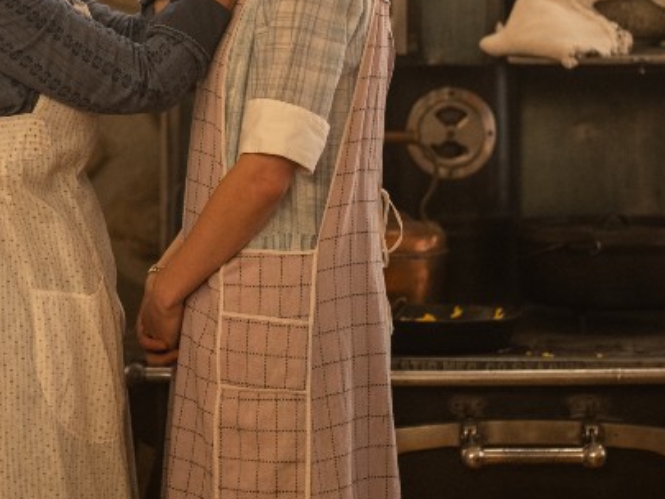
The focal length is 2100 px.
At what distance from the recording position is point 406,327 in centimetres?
308

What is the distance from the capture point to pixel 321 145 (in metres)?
2.50

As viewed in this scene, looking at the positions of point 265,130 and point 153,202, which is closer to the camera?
point 265,130

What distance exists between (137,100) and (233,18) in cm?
16

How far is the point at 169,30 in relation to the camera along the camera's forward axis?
2577 millimetres

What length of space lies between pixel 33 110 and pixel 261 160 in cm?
33

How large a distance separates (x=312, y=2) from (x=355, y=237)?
30 centimetres

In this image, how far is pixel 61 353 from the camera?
103 inches

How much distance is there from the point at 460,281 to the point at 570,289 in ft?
0.93

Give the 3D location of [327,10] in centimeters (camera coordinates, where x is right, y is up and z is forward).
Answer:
(-1, 28, 250)

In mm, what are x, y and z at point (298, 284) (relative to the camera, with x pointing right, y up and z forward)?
(-42, -43, 2554)

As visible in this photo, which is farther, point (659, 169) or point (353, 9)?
point (659, 169)

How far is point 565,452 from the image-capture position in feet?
10.1

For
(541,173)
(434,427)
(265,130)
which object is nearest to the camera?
(265,130)

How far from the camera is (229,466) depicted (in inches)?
101

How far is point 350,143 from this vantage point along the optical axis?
2584 mm

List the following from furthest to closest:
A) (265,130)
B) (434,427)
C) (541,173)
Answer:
(541,173) > (434,427) > (265,130)

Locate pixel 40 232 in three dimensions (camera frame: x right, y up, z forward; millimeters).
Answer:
(-370, 22, 2647)

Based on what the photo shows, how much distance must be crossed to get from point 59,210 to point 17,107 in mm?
144

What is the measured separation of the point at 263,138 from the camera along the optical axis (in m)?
2.48

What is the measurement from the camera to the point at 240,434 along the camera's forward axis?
2.55m

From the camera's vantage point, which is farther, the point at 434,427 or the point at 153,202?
the point at 153,202

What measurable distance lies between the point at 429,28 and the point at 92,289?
3.16 feet
